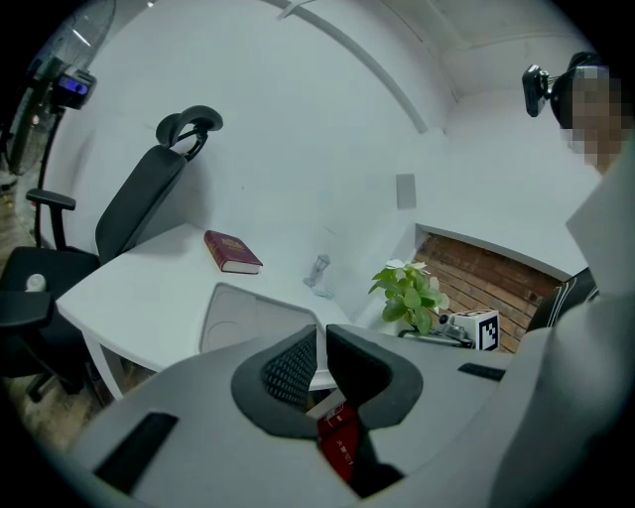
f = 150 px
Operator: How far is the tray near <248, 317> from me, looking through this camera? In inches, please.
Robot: 11.6 in.
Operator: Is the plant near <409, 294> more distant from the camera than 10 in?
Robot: No.
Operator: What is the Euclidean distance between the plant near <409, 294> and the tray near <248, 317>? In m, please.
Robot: 0.307 m.
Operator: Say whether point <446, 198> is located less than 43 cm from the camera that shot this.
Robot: No.
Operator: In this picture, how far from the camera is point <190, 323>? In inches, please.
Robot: 7.7 in.
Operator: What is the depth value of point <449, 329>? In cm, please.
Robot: 17.2 cm.
